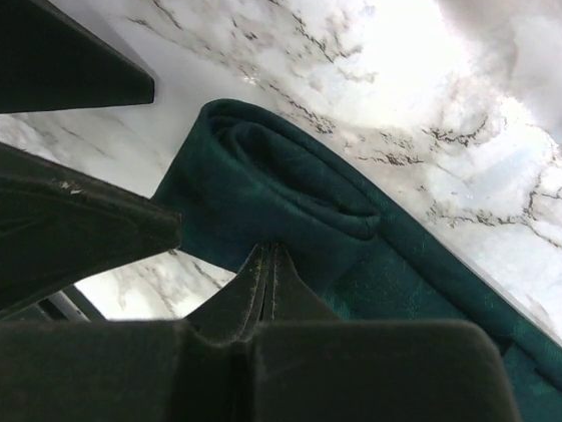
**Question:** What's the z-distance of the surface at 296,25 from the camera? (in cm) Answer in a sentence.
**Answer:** The estimated depth of the surface at 296,25 from the camera is 14.6 cm.

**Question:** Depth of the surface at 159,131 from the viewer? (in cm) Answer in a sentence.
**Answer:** From where the picture was taken, the surface at 159,131 is about 17.9 cm away.

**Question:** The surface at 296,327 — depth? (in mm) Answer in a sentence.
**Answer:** The z-distance from the camera to the surface at 296,327 is 34 mm.

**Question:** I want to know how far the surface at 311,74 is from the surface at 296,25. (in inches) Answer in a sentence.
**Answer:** The 3D distance between the surface at 311,74 and the surface at 296,25 comes to 0.7 in.

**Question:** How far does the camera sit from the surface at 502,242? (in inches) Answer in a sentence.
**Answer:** Measured from the camera, the surface at 502,242 is 5.8 in away.

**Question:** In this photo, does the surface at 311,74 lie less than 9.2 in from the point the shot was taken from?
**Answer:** yes

